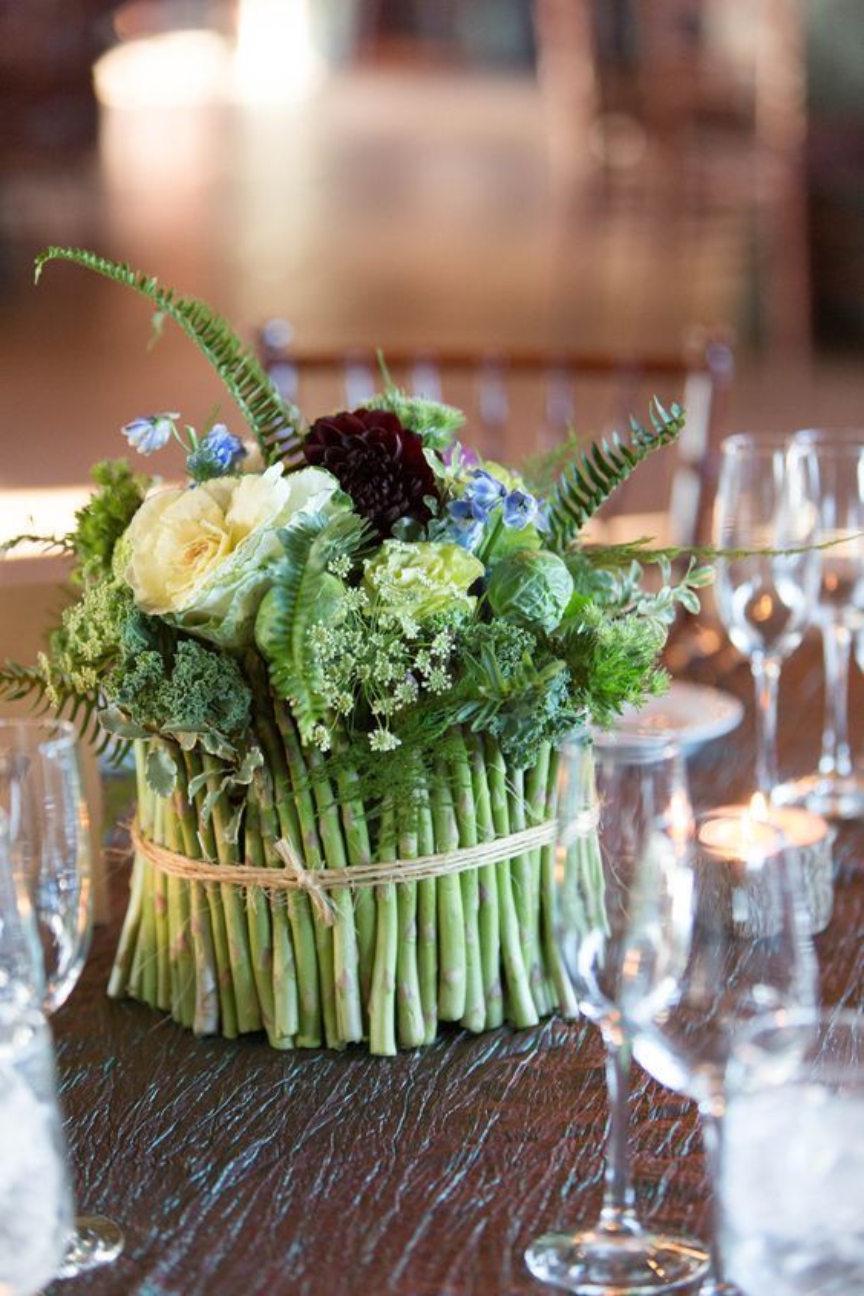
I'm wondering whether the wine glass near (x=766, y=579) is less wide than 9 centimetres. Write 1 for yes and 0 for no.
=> 1
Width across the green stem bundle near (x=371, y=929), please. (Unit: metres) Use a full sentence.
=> The true width of the green stem bundle near (x=371, y=929) is 0.217 metres.
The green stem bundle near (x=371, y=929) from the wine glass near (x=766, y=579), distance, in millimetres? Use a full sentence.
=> The real-world distance between the green stem bundle near (x=371, y=929) and the wine glass near (x=766, y=579) is approximately 404 millimetres.
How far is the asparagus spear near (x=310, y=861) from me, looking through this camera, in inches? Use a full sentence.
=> Relative to the camera, the asparagus spear near (x=310, y=861) sits at a depth of 50.0 inches.
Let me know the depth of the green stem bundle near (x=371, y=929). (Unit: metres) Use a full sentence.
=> The green stem bundle near (x=371, y=929) has a depth from the camera of 1.285 metres.
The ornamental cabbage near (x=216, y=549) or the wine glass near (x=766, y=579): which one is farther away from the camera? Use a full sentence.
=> Depth comparison of the ornamental cabbage near (x=216, y=549) and the wine glass near (x=766, y=579): the farther is the wine glass.
